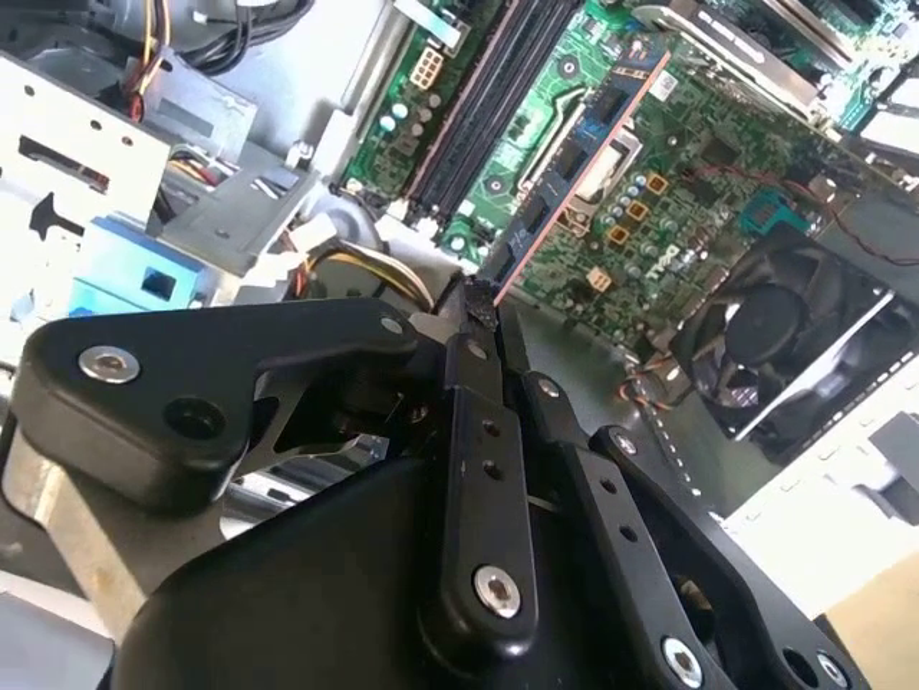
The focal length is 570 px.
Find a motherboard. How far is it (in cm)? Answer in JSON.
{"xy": [618, 222], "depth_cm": 35.6}
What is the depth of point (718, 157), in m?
0.34
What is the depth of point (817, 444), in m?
0.25
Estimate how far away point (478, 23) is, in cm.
29.7
